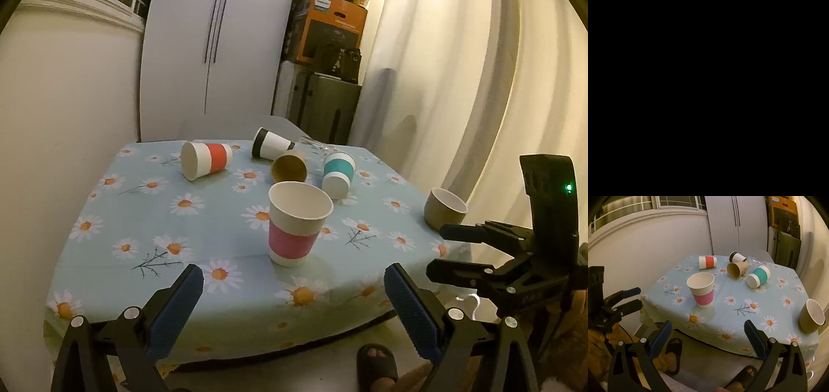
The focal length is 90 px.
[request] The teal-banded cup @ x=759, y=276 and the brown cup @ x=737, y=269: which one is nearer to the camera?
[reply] It looks like the teal-banded cup is nearer.
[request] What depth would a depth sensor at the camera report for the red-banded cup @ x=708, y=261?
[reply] 44.1 centimeters or so.
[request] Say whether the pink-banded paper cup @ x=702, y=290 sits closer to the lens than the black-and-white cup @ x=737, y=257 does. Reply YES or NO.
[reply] YES
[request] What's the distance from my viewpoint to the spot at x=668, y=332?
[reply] Approximately 9.7 centimeters.
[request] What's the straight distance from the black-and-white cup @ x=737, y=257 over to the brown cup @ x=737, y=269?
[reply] Looks like 10.4 centimeters.
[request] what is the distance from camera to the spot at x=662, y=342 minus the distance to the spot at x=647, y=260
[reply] Close to -55.3 centimeters.
